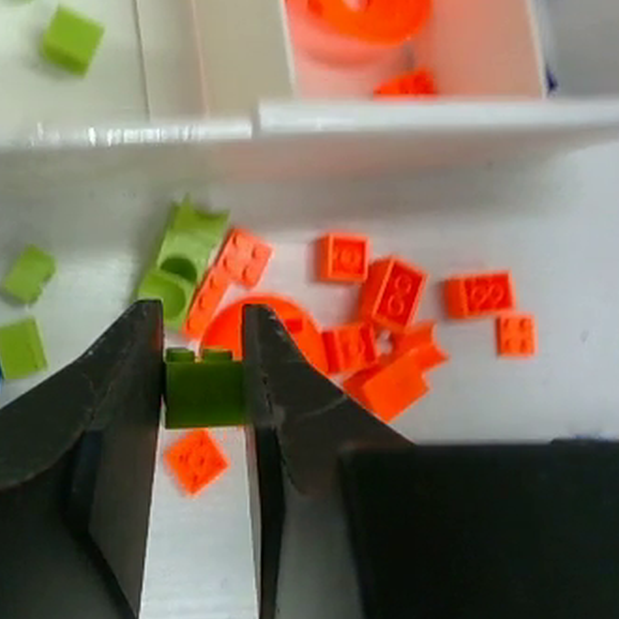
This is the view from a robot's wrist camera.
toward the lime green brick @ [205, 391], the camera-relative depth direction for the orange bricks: closer
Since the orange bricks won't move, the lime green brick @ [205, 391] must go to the right in the image to meet it.
